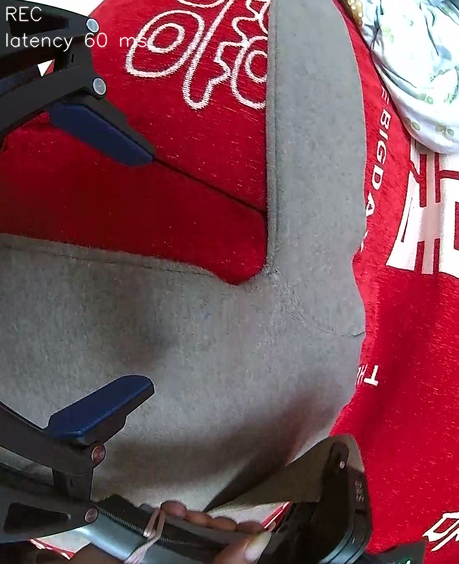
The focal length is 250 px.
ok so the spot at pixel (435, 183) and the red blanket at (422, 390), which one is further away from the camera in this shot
The spot at pixel (435, 183).

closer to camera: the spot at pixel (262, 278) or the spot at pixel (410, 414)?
The spot at pixel (262, 278).

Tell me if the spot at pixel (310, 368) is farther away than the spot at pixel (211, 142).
Yes.

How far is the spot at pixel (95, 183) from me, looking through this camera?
12.8 centimeters.

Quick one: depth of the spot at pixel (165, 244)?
16.0 centimeters.

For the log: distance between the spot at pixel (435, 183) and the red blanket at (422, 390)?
33.2 centimeters.

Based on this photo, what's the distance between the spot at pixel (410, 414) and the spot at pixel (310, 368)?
22.2 centimeters.

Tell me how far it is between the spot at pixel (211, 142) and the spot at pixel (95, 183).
8.1 centimeters.

